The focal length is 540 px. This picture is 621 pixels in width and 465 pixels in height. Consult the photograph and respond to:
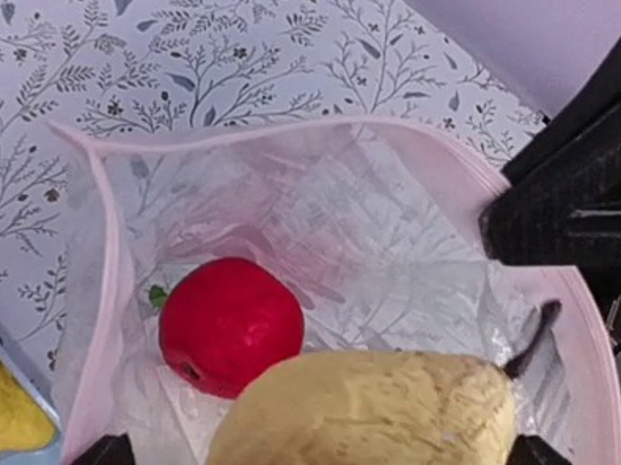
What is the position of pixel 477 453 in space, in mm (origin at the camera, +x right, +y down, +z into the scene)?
(34, 46, 102)

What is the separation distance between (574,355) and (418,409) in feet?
0.183

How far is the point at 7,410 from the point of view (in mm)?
282

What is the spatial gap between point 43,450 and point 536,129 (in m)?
0.591

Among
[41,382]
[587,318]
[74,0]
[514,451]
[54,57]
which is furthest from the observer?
[74,0]

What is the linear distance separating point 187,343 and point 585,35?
21.75 inches

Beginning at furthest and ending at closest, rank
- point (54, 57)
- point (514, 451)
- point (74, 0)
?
point (74, 0) → point (54, 57) → point (514, 451)

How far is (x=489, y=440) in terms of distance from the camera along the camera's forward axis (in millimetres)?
104

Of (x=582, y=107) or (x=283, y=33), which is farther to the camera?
(x=283, y=33)

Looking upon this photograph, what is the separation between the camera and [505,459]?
105 mm

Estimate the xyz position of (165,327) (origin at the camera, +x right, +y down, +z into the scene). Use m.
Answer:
(-0.075, 0.050, 0.268)

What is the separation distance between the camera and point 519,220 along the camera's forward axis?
0.101 m

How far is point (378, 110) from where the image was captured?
523 mm

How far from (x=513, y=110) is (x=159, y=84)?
39.7 centimetres

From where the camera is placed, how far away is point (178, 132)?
45.0cm

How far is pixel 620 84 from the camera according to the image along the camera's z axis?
0.095 metres

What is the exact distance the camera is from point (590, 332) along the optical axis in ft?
0.410

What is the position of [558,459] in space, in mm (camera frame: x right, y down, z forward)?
(43, 40, 81)

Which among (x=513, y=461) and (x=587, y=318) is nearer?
(x=513, y=461)

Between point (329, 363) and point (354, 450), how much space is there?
0.84 inches

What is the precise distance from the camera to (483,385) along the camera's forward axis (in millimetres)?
110

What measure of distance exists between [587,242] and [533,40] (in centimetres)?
57.9

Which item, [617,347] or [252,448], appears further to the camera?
[617,347]
